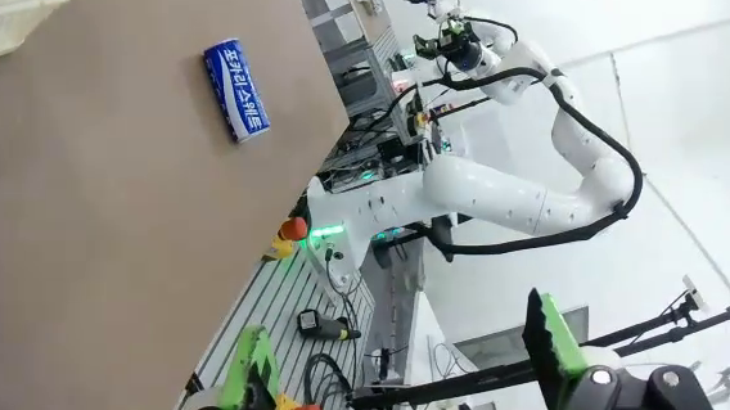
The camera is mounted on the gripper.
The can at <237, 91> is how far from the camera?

57.5cm

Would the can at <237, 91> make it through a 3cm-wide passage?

No

